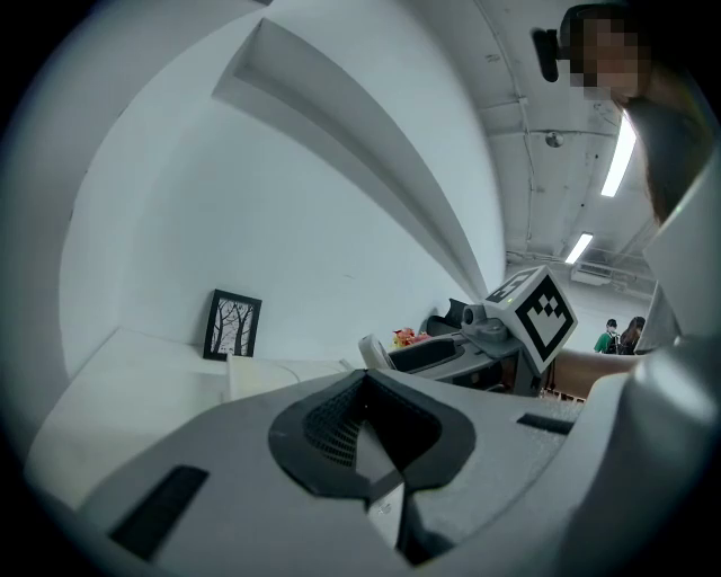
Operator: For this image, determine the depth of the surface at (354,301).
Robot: 60.0 cm.
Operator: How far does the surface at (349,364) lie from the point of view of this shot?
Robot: 35.8 cm.
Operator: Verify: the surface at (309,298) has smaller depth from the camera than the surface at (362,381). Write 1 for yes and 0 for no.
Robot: 0
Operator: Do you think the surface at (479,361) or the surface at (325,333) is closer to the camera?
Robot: The surface at (479,361).
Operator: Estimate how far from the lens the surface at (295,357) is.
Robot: 47.1 cm.
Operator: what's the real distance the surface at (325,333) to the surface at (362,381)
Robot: 46.5 cm.
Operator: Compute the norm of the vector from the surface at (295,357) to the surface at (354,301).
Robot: 26.9 cm.
